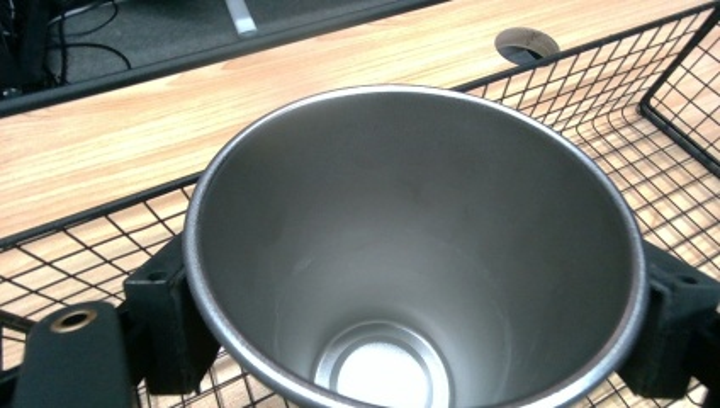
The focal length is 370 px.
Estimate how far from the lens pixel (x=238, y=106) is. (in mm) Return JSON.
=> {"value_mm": 250}
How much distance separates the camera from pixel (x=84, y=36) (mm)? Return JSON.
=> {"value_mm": 1305}
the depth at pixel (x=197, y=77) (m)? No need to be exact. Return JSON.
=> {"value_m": 0.26}
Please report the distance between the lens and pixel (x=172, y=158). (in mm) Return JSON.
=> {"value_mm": 227}
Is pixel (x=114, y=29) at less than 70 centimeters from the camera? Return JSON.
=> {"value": false}
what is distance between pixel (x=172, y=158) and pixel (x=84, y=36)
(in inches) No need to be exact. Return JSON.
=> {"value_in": 59}
